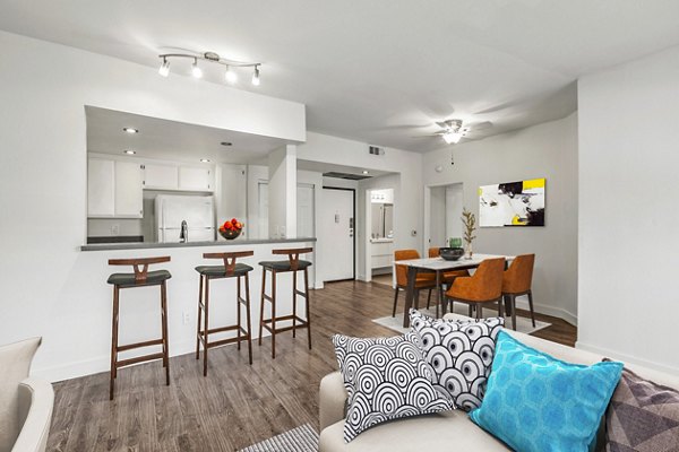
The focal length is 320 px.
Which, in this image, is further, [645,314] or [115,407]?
[645,314]

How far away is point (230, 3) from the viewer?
2.08 m

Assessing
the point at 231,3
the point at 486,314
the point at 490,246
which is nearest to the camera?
the point at 231,3

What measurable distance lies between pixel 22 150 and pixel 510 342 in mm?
3466

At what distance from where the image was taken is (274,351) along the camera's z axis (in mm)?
3020

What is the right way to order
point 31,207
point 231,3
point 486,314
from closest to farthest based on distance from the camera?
point 231,3
point 31,207
point 486,314

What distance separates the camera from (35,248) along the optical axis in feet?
8.11

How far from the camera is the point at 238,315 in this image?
3.16m

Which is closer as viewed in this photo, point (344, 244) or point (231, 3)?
point (231, 3)

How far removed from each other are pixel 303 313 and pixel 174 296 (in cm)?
147

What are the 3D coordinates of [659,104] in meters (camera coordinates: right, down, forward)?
(2.68, -1.02, 2.68)

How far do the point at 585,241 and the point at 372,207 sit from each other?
543 centimetres

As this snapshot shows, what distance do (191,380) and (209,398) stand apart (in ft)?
1.22

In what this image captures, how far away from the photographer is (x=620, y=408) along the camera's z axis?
3.04 ft

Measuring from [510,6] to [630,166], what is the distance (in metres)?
1.85

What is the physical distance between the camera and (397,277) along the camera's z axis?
14.3ft

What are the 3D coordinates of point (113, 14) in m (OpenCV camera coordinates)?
(-1.53, -1.44, 2.17)

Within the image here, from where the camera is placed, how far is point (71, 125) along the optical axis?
2.60 meters

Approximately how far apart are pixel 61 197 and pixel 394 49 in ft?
9.64

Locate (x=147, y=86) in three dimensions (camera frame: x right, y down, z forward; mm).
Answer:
(-1741, -1269, 2902)

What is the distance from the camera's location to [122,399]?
89.4 inches

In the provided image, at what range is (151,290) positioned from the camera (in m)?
2.93

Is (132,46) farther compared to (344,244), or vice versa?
(344,244)
